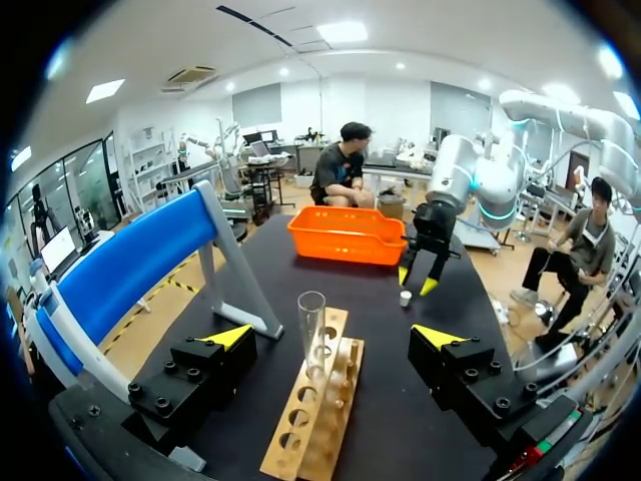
Give me the range from the camera to the spot at pixel (304, 226). In m, please. Round it. Use a full sentence.
=> Judging by eye, the spot at pixel (304, 226) is 0.62 m from the camera.
distance from camera to the spot at pixel (299, 341)? In m, please. Round it. Use a full sentence.
=> The spot at pixel (299, 341) has a depth from the camera of 0.35 m.
how much further back is the spot at pixel (315, 155) compared to the spot at pixel (345, 225)
In m, please. Round it. Use a full sentence.
=> Along the optical axis, the spot at pixel (315, 155) is offset behind the spot at pixel (345, 225) by 2.98 m.
Which is farther away in this picture, the spot at pixel (460, 149) or the spot at pixel (257, 303)? Use a full sentence.
=> Depth comparison of the spot at pixel (460, 149) and the spot at pixel (257, 303): the farther is the spot at pixel (460, 149).
Give the depth of the spot at pixel (440, 83) relative to the camera. In m, please. Round it. Use a full sentence.
=> The spot at pixel (440, 83) sits 3.40 m from the camera.
For the log: distance between the spot at pixel (315, 155) and the spot at pixel (257, 303)? In m, please. Round it. Use a full sentence.
=> The vector from the spot at pixel (315, 155) to the spot at pixel (257, 303) has a length of 3.76 m.
